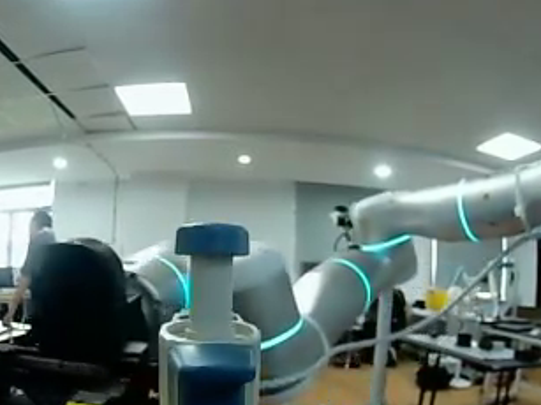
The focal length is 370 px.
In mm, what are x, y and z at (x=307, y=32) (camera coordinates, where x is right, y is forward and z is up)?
(279, 2303, 1138)

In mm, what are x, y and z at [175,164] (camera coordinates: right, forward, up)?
(-1231, 4844, 525)

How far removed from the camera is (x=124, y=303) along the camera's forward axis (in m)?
0.244

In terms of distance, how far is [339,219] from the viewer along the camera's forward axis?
240.0 cm

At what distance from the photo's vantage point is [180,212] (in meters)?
5.305

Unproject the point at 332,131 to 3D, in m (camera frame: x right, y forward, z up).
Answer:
(0.681, 4.030, 0.794)

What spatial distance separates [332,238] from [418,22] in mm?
4047

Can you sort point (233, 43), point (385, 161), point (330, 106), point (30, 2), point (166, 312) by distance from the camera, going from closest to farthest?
point (166, 312), point (30, 2), point (233, 43), point (330, 106), point (385, 161)

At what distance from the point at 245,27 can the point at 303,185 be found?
146.06 inches

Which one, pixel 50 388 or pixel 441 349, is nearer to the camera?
pixel 50 388

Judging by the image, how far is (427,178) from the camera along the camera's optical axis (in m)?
5.175

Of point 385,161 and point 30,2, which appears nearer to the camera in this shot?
point 30,2

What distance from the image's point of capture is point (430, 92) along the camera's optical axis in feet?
9.648

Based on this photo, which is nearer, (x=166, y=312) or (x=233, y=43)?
(x=166, y=312)

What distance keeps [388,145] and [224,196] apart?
97.08 inches

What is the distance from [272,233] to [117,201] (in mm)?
2333

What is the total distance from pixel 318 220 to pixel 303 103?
2665 millimetres

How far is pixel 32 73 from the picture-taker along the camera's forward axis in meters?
2.346

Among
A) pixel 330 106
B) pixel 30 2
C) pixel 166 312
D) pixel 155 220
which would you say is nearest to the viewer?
pixel 166 312

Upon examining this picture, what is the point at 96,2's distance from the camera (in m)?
1.787

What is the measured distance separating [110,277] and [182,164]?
4773mm

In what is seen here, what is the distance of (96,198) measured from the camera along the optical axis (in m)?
5.148

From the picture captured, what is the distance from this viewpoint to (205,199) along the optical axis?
5.415m
